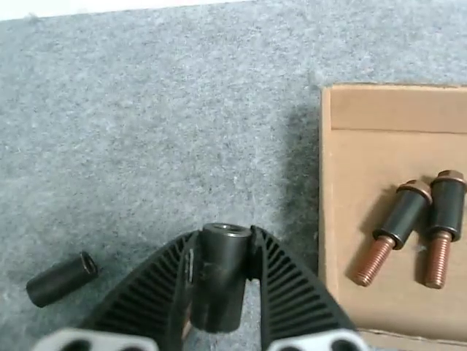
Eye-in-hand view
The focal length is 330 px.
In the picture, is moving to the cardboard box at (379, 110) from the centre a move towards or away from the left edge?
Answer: Away from
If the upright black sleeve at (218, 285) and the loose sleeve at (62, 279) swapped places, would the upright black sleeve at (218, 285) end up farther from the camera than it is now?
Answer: Yes
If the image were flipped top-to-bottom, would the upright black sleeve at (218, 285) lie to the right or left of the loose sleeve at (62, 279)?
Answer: Right
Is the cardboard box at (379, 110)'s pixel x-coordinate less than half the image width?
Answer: No
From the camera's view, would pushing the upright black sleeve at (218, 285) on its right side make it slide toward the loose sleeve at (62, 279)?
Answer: Yes
